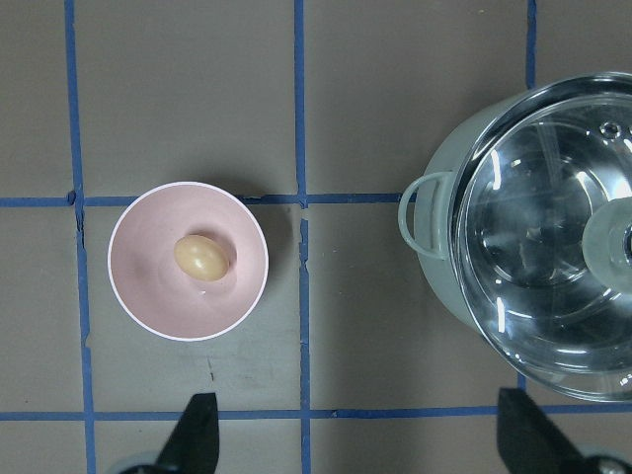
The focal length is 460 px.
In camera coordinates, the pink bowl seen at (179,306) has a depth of 46.8 cm.
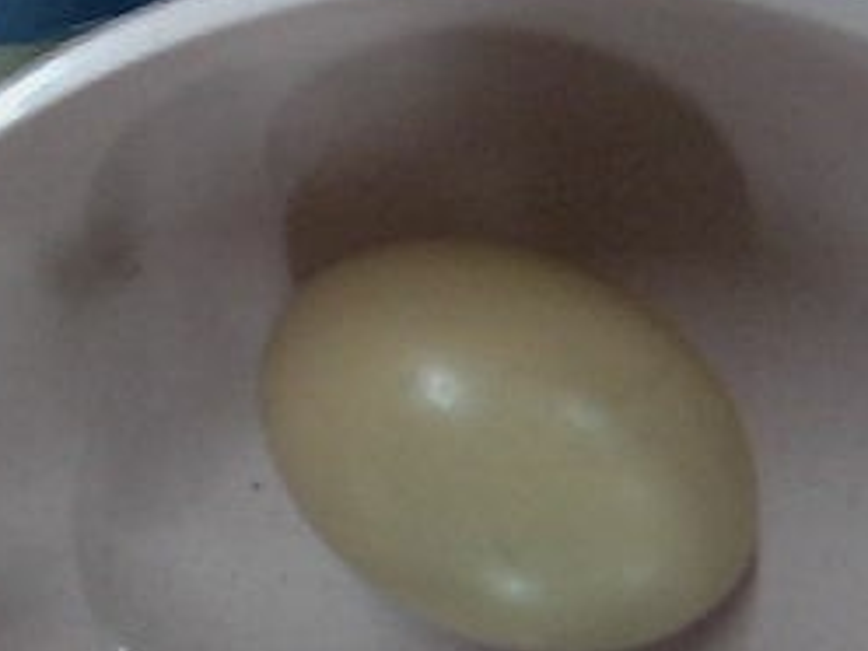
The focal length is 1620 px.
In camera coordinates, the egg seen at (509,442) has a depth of 16.8 cm.
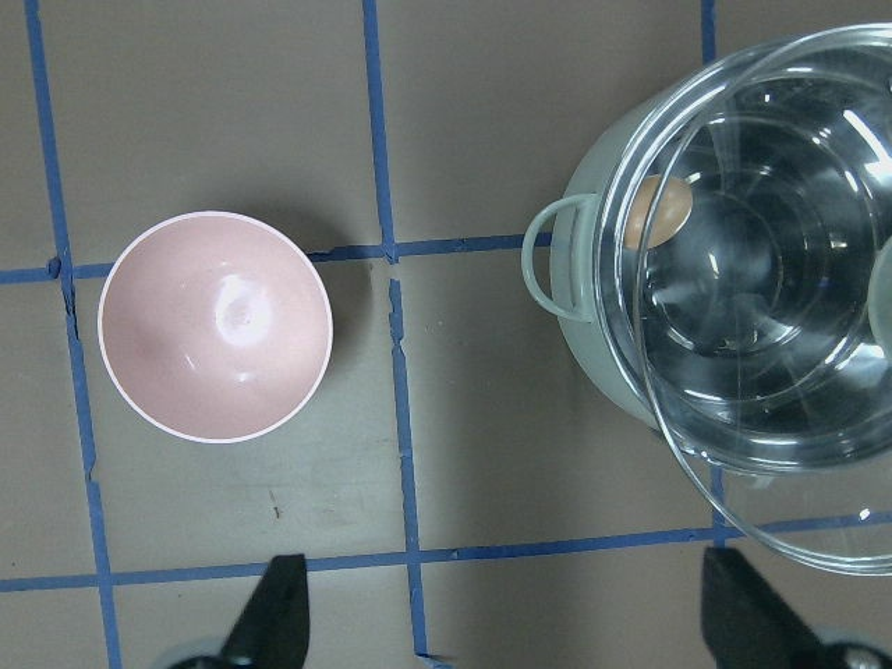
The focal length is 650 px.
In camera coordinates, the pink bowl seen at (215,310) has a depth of 47.0 cm.
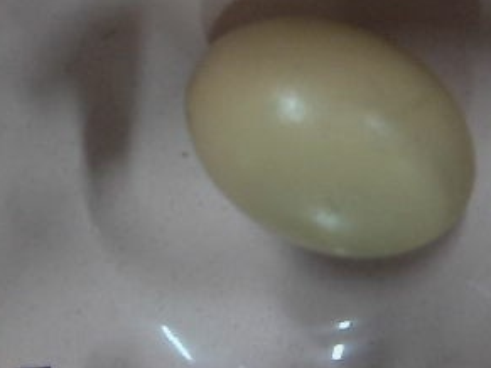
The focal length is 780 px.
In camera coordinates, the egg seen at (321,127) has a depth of 13.7 cm.
